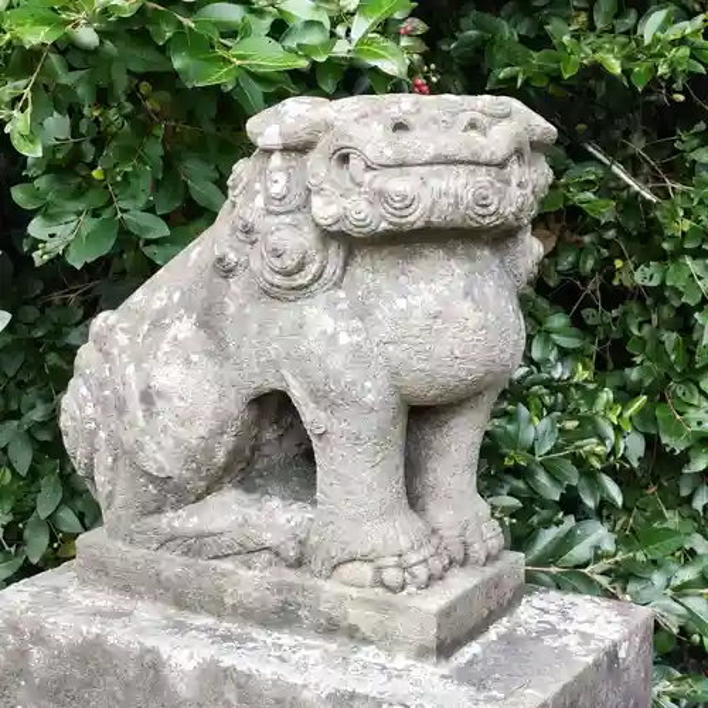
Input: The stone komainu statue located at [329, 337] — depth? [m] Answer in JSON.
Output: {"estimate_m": 2.002}
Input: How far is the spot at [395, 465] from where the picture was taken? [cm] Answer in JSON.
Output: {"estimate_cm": 204.2}
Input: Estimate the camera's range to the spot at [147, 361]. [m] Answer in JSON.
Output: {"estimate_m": 2.117}
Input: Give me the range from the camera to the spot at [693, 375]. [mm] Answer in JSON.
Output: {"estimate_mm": 2947}
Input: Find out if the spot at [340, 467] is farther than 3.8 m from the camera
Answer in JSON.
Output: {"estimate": false}
